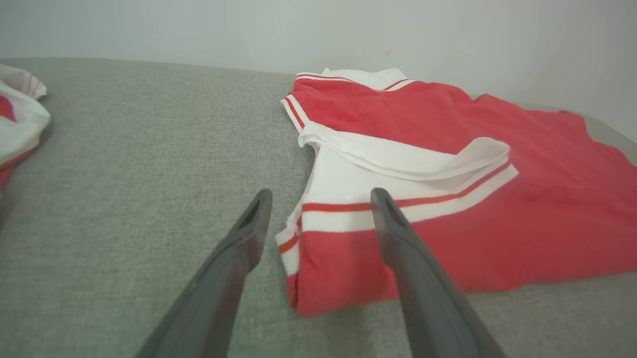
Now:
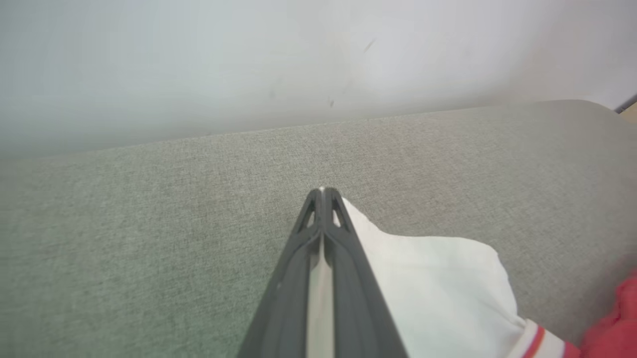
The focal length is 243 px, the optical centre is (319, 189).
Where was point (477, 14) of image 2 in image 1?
[486, 34]
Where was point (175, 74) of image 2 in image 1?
[282, 56]
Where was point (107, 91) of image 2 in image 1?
[242, 61]
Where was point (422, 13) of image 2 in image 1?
[442, 31]
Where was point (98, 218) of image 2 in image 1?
[257, 75]
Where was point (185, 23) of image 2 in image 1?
[295, 25]
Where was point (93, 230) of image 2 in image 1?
[256, 77]
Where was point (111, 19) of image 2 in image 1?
[259, 18]
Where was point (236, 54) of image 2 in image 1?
[319, 47]
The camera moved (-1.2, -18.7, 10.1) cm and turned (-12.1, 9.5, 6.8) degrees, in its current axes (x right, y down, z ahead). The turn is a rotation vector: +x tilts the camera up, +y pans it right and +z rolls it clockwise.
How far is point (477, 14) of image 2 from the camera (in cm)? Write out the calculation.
In image 1: (486, 34)
Lens distortion: too large to triangulate
Depth by eye ~ 33.0 cm
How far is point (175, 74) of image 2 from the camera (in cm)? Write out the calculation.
In image 1: (282, 56)
Lens distortion: small
Corrected for the turn = (282, 56) rotated by (12.1, -9.5, -6.8) degrees = (207, -21)
Parallax in y = -21 - 74 = -95 px
Pixels from centre = -21 - 189 = -210 px
Depth = (focal length * move down - pixels from centre * move ahead) / parallax = (243 * (-18.7) - (-210) * 10.1) / (-95) = (-4544.1 - (-2121)) / (-95) = -2423.1 / (-95) = 25.5 cm
